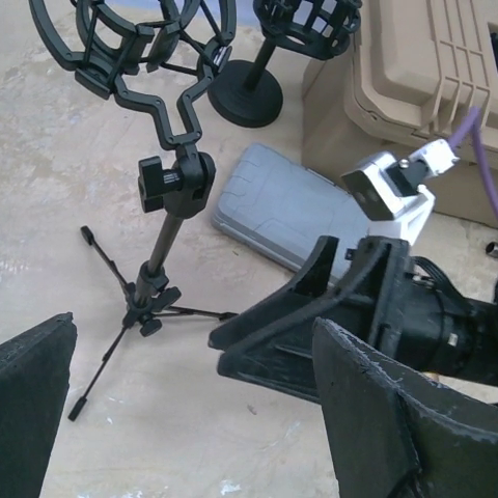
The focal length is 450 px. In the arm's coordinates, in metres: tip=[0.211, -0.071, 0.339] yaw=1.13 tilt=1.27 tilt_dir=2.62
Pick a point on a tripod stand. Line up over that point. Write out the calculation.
Tripod stand: pixel (173, 189)
Where the gripper would land: (126, 407)
Error right in the picture ≈ -0.004 m
Error up in the picture ≈ 0.070 m
Picture right, in the arm's axes = (cos(yaw), sin(yaw)) = (cos(1.13), sin(1.13)) = (0.427, 0.904)
Picture up, in the arm's axes = (-sin(yaw), cos(yaw)) = (-0.904, 0.427)
Move = error right × picture right + error up × picture up = -0.004 × (0.427, 0.904) + 0.070 × (-0.904, 0.427) = (-0.065, 0.026) m
Goal = tip + move = (0.211, -0.071) + (-0.065, 0.026) = (0.146, -0.045) m
Distance to move = √((-0.065)² + 0.026²) = 0.070 m
Lined up already (within 0.02 m)? 0.070 ≥ 0.02, so no
